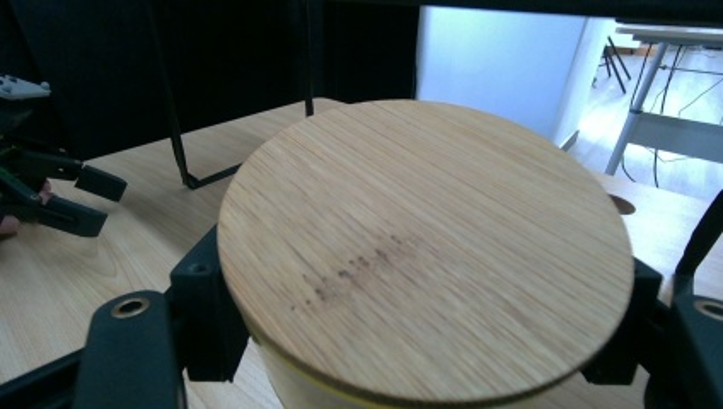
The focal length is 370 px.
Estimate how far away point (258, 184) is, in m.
0.082
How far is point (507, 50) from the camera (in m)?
1.644
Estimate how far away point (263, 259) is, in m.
0.067
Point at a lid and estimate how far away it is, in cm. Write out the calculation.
Location: (427, 247)
Edge pixels: (220, 254), (630, 254)
Apparent span = 630 - 220 = 410 px
Physical span ≈ 7.5 cm
Depth = focal length * physical span / apparent span = 370 * 7.5 / 410 = 6.8 cm
